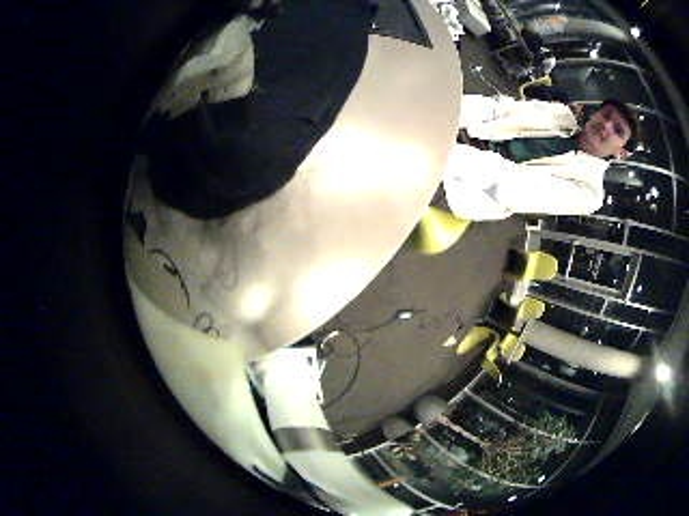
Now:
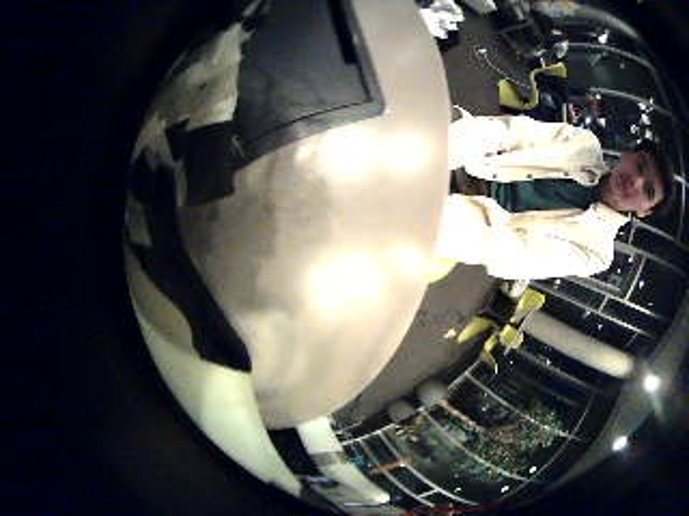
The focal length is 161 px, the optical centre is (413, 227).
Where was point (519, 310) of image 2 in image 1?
[520, 319]
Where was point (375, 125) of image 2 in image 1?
[424, 53]
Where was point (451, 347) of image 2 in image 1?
[450, 359]
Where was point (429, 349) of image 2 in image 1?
[428, 359]
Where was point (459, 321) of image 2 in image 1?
[459, 328]
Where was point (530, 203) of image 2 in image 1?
[522, 156]
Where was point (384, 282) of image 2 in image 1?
[428, 116]
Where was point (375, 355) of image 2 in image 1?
[411, 196]
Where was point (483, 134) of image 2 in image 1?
[480, 105]
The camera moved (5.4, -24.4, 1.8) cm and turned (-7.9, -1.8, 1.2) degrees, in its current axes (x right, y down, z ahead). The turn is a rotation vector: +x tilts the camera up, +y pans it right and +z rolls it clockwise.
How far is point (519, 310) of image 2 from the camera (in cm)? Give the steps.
Match in image 1: (520, 319)
Lens distortion: too large to triangulate
Depth by eye ≈ 233.6 cm
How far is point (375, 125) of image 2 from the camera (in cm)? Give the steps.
Match in image 1: (424, 53)
Lens distortion: too large to triangulate
Depth by eye ≈ 12.0 cm
